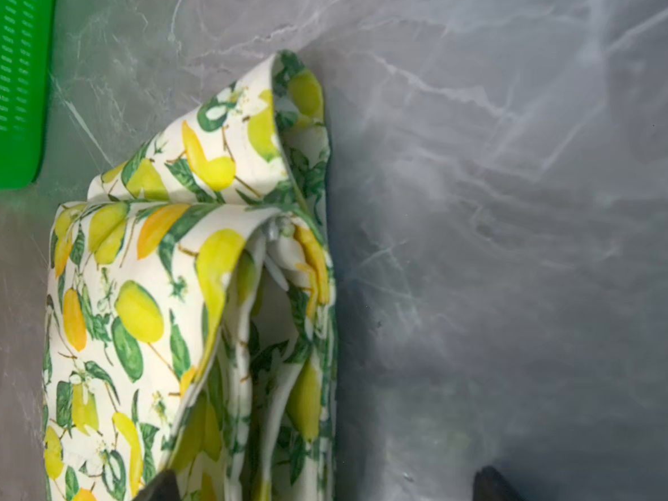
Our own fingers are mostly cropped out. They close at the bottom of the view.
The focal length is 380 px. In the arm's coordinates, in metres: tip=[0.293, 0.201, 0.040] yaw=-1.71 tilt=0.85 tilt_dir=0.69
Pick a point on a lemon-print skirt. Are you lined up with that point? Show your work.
Lemon-print skirt: at (193, 349)
Spot straight below the gripper: (381, 453)
Gap right in the picture: about -0.031 m
Gap up in the picture: about 0.032 m
Picture right, in the arm's axes = (cos(yaw), sin(yaw)) = (cos(-1.71), sin(-1.71)) = (-0.139, -0.990)
Picture up, in the arm's axes = (-sin(yaw), cos(yaw)) = (0.990, -0.139)
Move = gap right * picture right + gap up * picture up = -0.031 * (-0.139, -0.990) + 0.032 * (0.990, -0.139) = (0.036, 0.026) m
New position = tip + move = (0.293, 0.201) + (0.036, 0.026) = (0.329, 0.227) m
Distance to move = sqrt(0.036^2 + 0.026^2) = 0.044 m
Lined up (within 0.02 m)? 0.044 >= 0.02, so no
